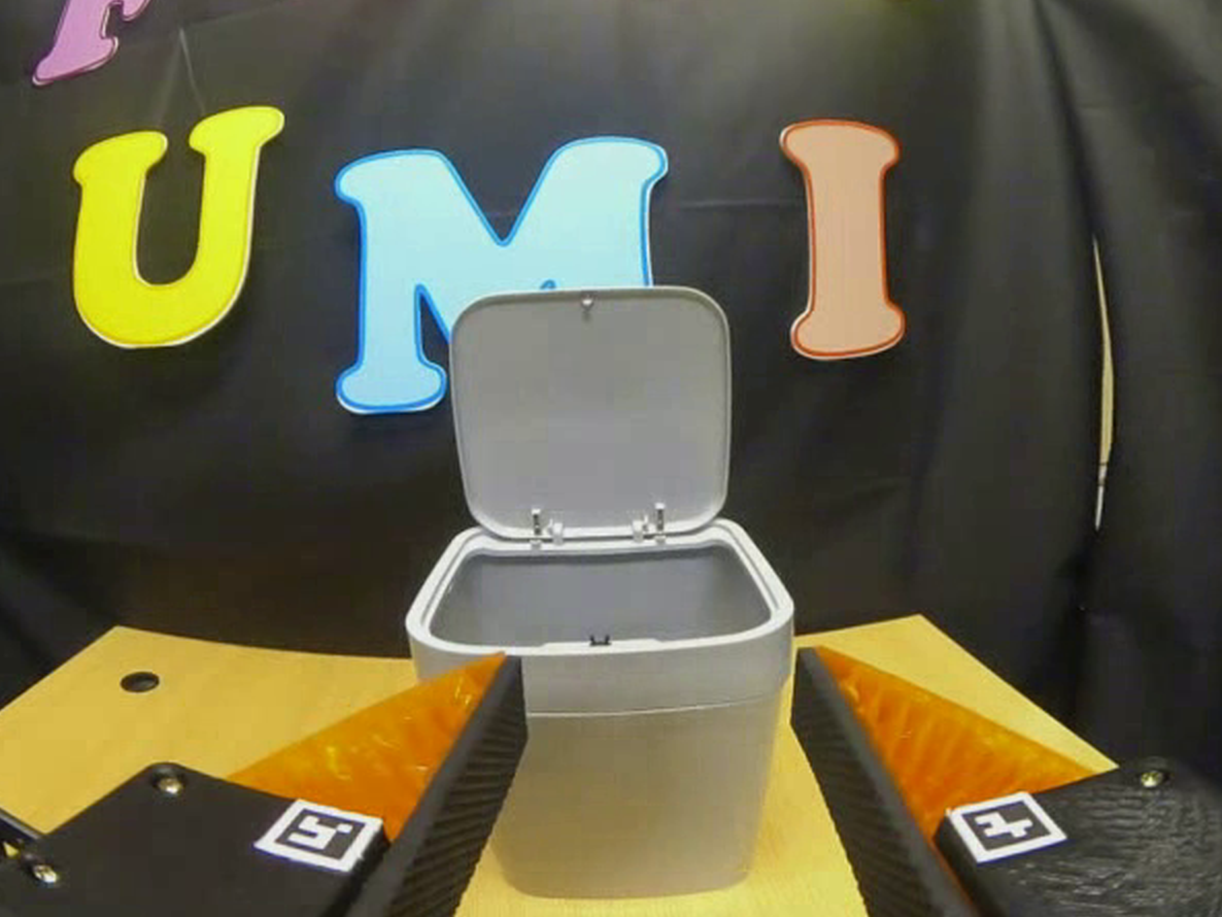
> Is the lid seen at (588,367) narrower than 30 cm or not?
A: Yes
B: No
A
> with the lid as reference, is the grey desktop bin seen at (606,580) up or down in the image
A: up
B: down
B
